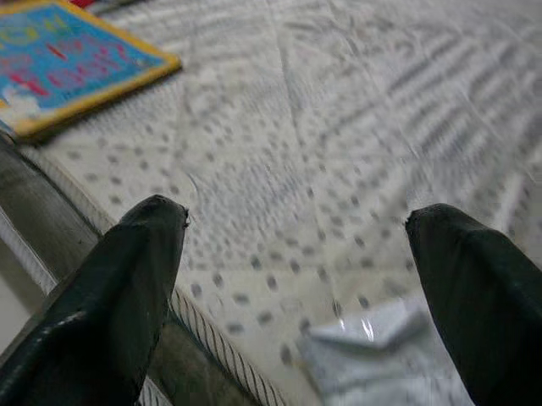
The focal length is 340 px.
* **book (x, y):** <68, 59>
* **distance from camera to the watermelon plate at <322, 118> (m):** Not in frame
